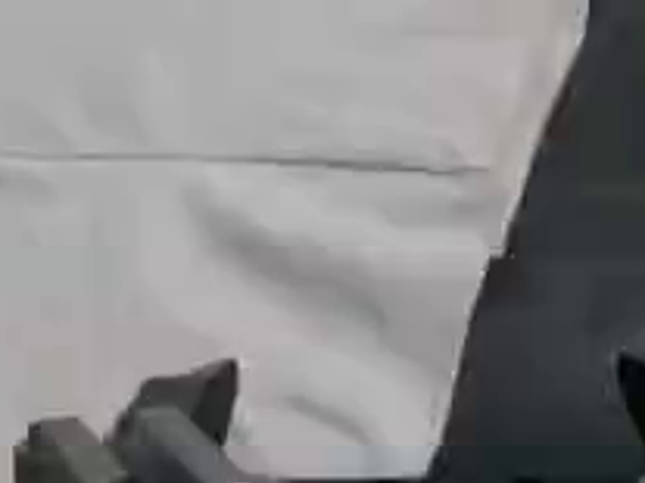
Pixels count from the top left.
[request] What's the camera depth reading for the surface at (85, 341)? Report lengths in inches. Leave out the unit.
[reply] 11.1
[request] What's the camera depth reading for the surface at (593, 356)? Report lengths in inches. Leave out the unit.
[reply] 10.9
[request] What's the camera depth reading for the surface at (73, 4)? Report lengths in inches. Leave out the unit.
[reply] 15.7
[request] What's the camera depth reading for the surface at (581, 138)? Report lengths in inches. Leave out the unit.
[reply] 13.2
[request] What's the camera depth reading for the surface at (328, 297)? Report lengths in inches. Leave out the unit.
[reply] 11.3
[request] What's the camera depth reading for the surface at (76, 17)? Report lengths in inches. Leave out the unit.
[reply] 15.5
